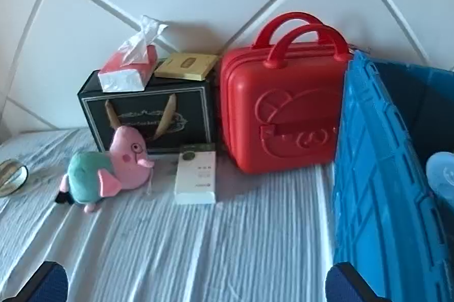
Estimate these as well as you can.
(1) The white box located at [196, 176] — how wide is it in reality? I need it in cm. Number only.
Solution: 7.8
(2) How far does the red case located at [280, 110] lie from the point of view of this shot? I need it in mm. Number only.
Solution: 511
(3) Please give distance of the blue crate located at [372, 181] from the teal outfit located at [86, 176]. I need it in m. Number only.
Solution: 0.504
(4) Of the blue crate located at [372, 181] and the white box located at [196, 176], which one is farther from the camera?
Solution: white box
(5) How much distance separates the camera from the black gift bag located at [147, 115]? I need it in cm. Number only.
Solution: 64.0
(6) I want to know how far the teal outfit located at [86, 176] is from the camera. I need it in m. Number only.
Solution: 0.591
